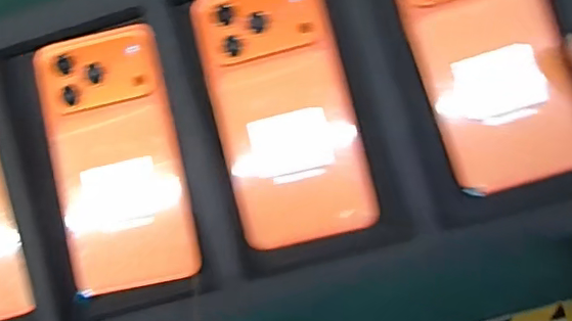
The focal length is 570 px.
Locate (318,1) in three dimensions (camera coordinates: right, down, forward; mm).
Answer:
(18, -97, 358)

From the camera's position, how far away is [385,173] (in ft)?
1.159

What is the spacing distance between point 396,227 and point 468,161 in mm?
59

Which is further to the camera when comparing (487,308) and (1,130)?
(487,308)

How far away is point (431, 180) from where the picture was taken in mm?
355

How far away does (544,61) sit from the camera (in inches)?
14.25

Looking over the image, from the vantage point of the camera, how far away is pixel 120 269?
348 millimetres

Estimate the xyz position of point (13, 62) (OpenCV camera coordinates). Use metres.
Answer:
(-0.173, -0.062, 0.339)

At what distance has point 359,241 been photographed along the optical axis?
35.6 centimetres

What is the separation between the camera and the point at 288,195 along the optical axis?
0.356 metres

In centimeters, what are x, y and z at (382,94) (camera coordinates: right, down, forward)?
(5.4, -3.9, 35.1)

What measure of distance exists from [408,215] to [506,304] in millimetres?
135

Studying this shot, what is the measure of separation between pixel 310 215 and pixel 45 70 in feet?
0.625

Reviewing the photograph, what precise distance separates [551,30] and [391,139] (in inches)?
4.32

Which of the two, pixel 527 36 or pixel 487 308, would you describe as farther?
pixel 487 308

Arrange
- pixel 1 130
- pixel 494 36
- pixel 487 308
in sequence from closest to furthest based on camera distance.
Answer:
pixel 1 130 → pixel 494 36 → pixel 487 308

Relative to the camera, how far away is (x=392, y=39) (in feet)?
1.183

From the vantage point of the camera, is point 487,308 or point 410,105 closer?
point 410,105

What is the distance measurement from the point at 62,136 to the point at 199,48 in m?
0.103

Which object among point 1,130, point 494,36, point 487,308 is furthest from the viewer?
point 487,308

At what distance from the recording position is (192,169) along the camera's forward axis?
351mm

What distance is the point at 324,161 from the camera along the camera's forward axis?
14.09 inches

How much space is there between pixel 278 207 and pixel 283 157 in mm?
30
